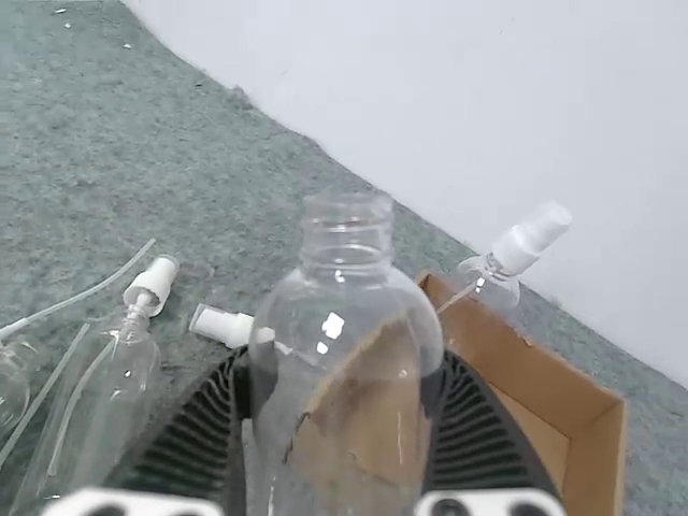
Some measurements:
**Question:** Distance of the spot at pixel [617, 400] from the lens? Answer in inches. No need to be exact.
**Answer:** 12 in, roughly.

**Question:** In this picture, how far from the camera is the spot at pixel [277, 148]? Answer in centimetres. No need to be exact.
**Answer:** That's 49 cm.

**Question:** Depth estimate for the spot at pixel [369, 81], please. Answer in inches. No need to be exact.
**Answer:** It's about 19 in away.

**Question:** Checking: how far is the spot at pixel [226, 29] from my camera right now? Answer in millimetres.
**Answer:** 539 mm.

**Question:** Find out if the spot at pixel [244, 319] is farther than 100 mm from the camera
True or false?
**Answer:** True.

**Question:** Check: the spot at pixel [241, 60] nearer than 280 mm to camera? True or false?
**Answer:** False.

